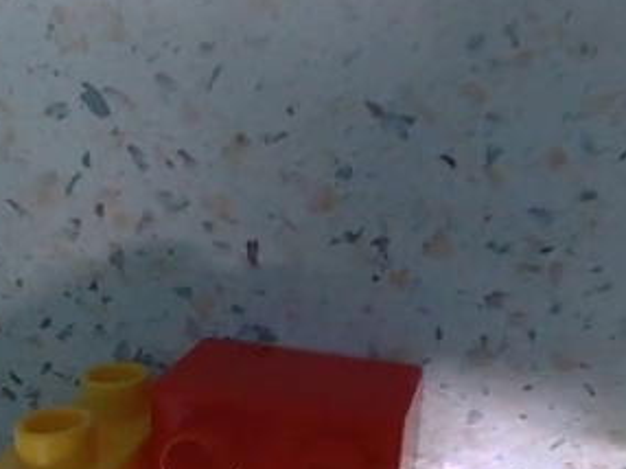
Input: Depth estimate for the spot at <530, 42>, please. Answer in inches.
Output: roughly 4.1 inches
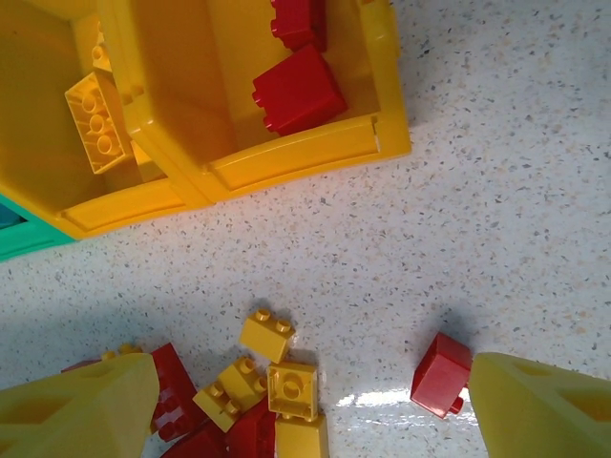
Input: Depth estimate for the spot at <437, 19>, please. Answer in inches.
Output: roughly 8.0 inches
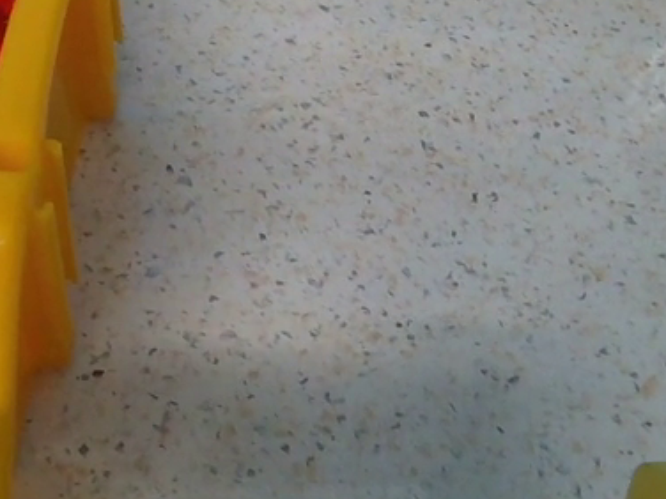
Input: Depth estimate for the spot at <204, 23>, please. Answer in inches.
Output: roughly 10.3 inches
